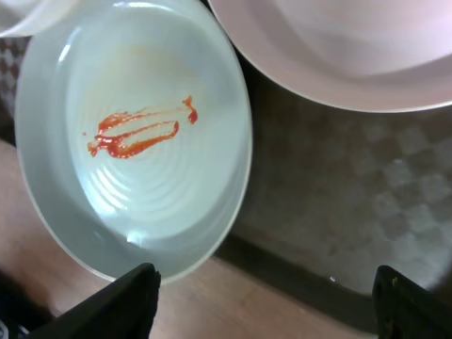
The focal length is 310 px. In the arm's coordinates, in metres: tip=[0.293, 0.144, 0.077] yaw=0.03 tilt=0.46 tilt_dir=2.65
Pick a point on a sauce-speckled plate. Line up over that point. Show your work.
Sauce-speckled plate: pixel (133, 130)
Where the gripper would land: (323, 203)
Offset right in the picture ≈ -0.128 m
Offset up in the picture ≈ 0.037 m
Picture right, in the arm's axes = (cos(yaw), sin(yaw)) = (cos(0.03), sin(0.03)) = (1.000, 0.030)
Picture up, in the arm's axes = (-sin(yaw), cos(yaw)) = (-0.030, 1.000)
Move = offset right × picture right + offset up × picture up = -0.128 × (1.000, 0.030) + 0.037 × (-0.030, 1.000) = (-0.129, 0.033) m
Goal = tip + move = (0.293, 0.144) + (-0.129, 0.033) = (0.164, 0.177) m
Distance to move = √((-0.129)² + 0.033²) = 0.133 m
Lined up before the move (within 0.02 m)? 0.133 ≥ 0.02, so no
